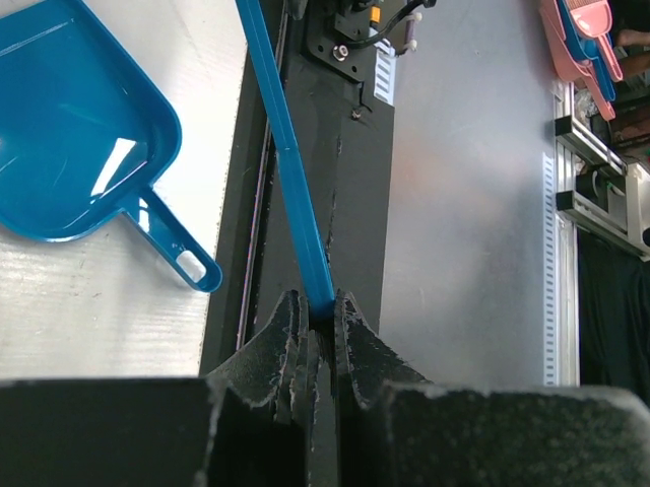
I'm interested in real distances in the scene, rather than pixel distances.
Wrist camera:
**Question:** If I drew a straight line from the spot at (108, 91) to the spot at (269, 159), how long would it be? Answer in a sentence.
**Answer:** The distance is about 12.1 centimetres.

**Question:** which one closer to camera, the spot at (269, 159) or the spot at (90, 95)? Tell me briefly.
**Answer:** the spot at (90, 95)

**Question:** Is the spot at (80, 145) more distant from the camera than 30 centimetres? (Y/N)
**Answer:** N

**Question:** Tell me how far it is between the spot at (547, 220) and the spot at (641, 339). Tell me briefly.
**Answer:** Straight line: 43.6 centimetres.

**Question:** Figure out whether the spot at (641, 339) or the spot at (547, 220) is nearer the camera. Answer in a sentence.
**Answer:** The spot at (547, 220) is nearer.

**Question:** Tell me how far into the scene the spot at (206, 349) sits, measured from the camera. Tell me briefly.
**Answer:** Looks like 29.4 centimetres.

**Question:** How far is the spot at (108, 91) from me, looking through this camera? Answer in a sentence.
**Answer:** That's 27.1 centimetres.

